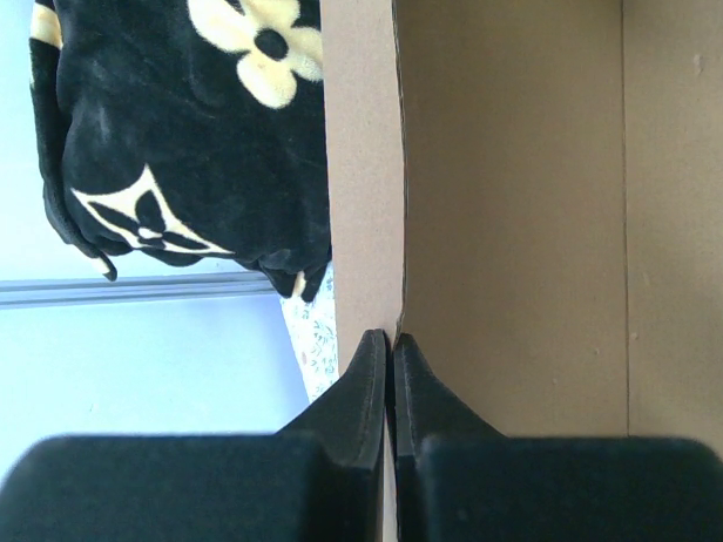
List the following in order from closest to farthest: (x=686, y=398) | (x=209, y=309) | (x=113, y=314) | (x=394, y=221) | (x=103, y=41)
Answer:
(x=394, y=221) → (x=686, y=398) → (x=103, y=41) → (x=113, y=314) → (x=209, y=309)

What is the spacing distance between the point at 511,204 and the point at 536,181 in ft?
0.065

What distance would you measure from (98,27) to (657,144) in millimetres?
420

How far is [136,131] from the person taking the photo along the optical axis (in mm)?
467

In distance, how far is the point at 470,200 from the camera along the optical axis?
0.740 feet

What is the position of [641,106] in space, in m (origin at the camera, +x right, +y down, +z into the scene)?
(0.143, -0.085, 0.246)

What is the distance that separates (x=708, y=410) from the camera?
227mm

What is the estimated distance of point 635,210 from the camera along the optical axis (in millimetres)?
252

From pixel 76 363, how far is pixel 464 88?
0.710 meters

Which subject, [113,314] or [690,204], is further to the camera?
[113,314]

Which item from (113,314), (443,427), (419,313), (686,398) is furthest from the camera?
(113,314)

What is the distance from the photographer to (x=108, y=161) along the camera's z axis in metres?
0.493

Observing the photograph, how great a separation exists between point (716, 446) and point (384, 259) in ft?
0.651

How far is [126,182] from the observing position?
49.9cm

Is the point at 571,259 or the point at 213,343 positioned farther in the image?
the point at 213,343

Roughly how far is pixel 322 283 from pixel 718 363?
51.2cm

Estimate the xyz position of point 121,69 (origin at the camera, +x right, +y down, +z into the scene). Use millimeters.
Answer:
(-198, -167, 436)

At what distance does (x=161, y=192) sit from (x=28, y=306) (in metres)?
0.423

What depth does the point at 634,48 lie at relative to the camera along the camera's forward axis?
0.248 metres

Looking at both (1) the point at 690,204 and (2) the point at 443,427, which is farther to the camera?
(1) the point at 690,204

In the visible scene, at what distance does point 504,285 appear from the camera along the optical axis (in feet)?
0.763

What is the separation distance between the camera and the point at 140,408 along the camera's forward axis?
717 millimetres

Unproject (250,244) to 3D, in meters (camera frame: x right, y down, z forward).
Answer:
(-0.118, -0.028, 0.558)
